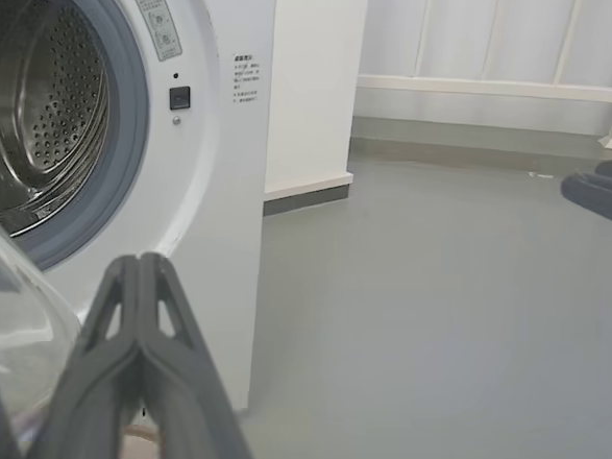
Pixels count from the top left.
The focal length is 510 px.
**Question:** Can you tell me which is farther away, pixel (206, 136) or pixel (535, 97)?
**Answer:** Pixel (535, 97) is the farther one.

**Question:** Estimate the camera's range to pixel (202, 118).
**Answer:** Pixel (202, 118) sits about 20.7 inches away.

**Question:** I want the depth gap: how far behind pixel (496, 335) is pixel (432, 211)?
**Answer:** Roughly 17.5 inches.

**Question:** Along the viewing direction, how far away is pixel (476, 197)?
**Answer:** Approximately 61.0 inches.

